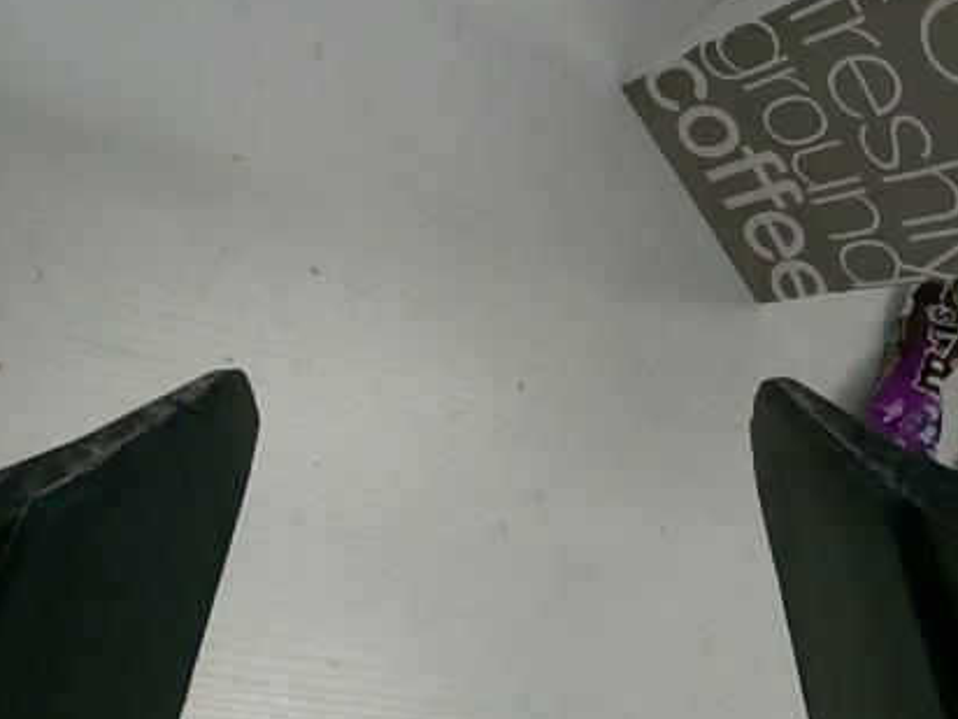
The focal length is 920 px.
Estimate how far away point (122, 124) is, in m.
0.295
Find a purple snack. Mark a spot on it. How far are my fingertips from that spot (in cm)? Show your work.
Where the fingertips would meet: pixel (498, 395), depth ≈ 14.9 cm
Purple snack: pixel (945, 319), depth ≈ 48.9 cm
Forward = object depth − fingertip depth = 48.9 − 14.9 = 34.0 cm
Right of the fingertips ≈ 22.8 cm
Down from the fingertips ≈ -0.2 cm
Distance = √(forward² + right² + down²) = √(34.0² + 22.8² + (-0.2)²) = 40.9 cm
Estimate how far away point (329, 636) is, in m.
0.313
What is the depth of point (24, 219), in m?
0.277
